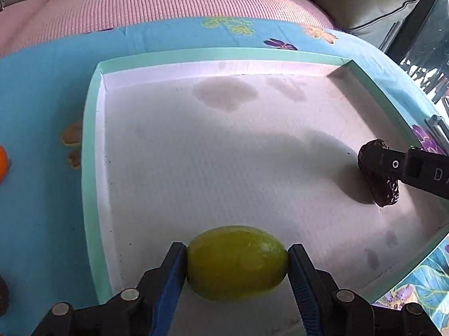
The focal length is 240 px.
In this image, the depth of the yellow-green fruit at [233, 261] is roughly 10.2 cm.
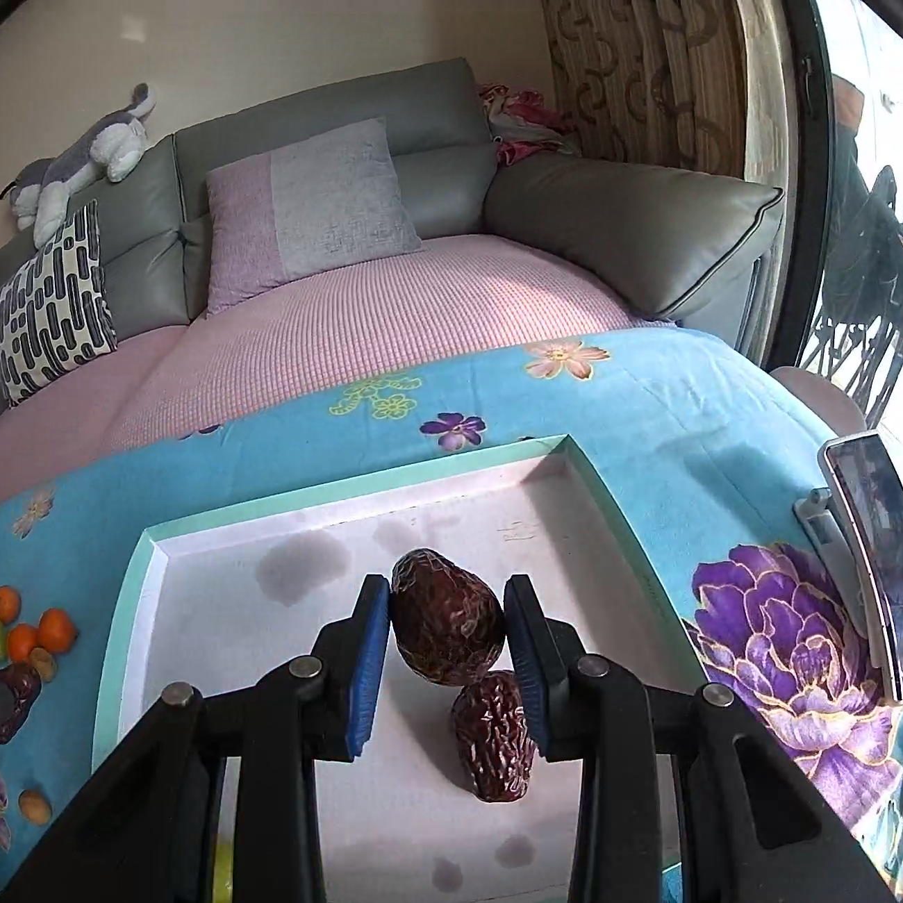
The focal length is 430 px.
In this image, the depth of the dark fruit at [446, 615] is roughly 10.9 cm.
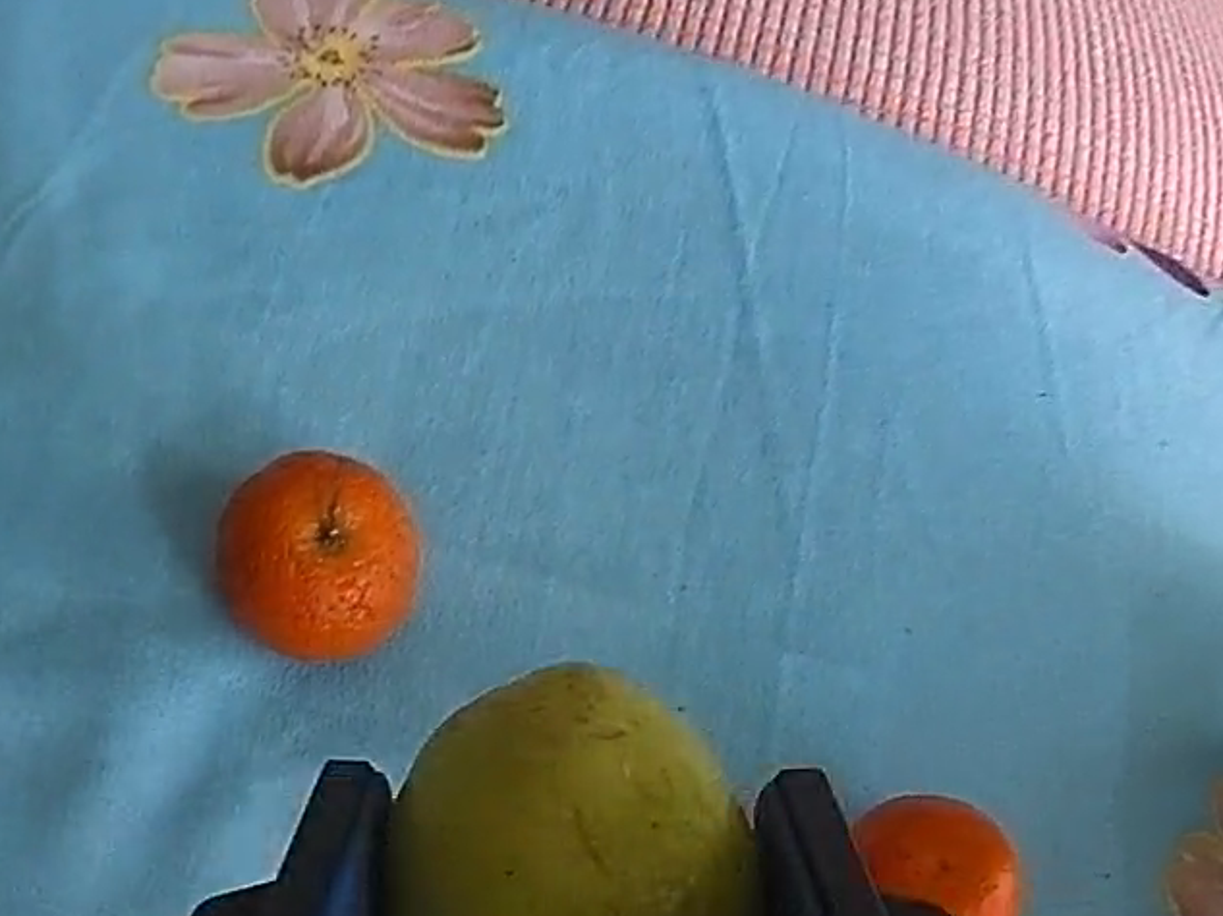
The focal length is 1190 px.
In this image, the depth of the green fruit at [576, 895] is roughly 9.8 cm.
